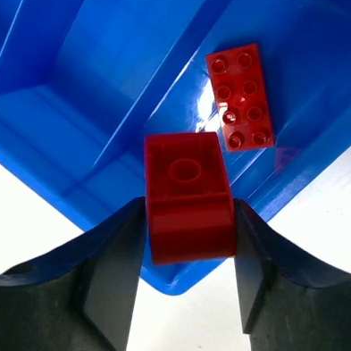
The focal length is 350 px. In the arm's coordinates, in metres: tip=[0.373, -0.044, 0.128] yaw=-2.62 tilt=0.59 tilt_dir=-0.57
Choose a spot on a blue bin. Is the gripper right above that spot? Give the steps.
Blue bin: at (86, 58)
Where the gripper would land: (187, 207)
Offset right in the image ≈ -0.114 m
Offset up in the image ≈ 0.053 m
Image right, in the arm's axes = (cos(yaw), sin(yaw)) = (cos(-2.62), sin(-2.62)) = (-0.867, -0.498)
Image up, in the arm's axes = (-sin(yaw), cos(yaw)) = (0.498, -0.867)
Move = offset right × image right + offset up × image up = -0.114 × (-0.867, -0.498) + 0.053 × (0.498, -0.867) = (0.125, 0.011) m
Target = tip + move = (0.373, -0.044) + (0.125, 0.011) = (0.498, -0.033) m
Length of the move = √(0.125² + 0.011²) = 0.125 m
Lined up (within 0.02 m)? 0.125 ≥ 0.02, so no
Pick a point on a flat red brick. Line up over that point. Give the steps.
Flat red brick: at (240, 96)
Where the gripper would land: (187, 207)
Offset right in the image ≈ 0.003 m
Offset up in the image ≈ 0.034 m
Image right, in the arm's axes = (cos(yaw), sin(yaw)) = (cos(-2.62), sin(-2.62)) = (-0.867, -0.498)
Image up, in the arm's axes = (-sin(yaw), cos(yaw)) = (0.498, -0.867)
Move = offset right × image right + offset up × image up = 0.003 × (-0.867, -0.498) + 0.034 × (0.498, -0.867) = (0.014, -0.031) m
Target = tip + move = (0.373, -0.044) + (0.014, -0.031) = (0.387, -0.075) m
Length of the move = √(0.014² + (-0.031)²) = 0.034 m
Lined up already (within 0.02 m)? 0.034 ≥ 0.02, so no
